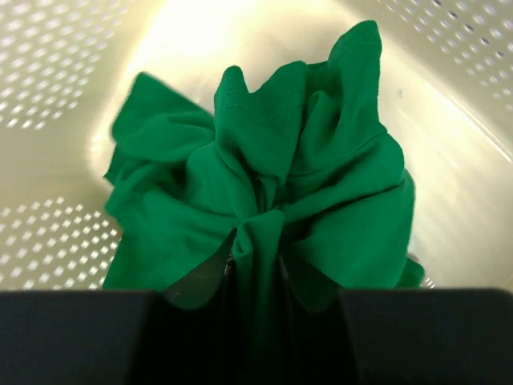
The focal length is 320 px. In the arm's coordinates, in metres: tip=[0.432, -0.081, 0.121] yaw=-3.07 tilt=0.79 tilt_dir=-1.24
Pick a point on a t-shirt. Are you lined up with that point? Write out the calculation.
T-shirt: pixel (272, 160)
Spot straight below the gripper: (291, 204)
Offset right in the picture ≈ 0.007 m (as if seen from straight overhead; perspective puts the point's pixel left of the landing spot)
Offset up in the picture ≈ 0.036 m
Picture right, in the arm's axes = (cos(yaw), sin(yaw)) = (cos(-3.07), sin(-3.07)) = (-0.997, -0.072)
Picture up, in the arm's axes = (-sin(yaw), cos(yaw)) = (0.072, -0.997)
Move = offset right × picture right + offset up × picture up = 0.007 × (-0.997, -0.072) + 0.036 × (0.072, -0.997) = (-0.004, -0.036) m
New position = tip + move = (0.432, -0.081) + (-0.004, -0.036) = (0.428, -0.117) m
Length of the move = √((-0.004)² + (-0.036)²) = 0.036 m
Lined up (within 0.02 m)? 0.036 ≥ 0.02, so no
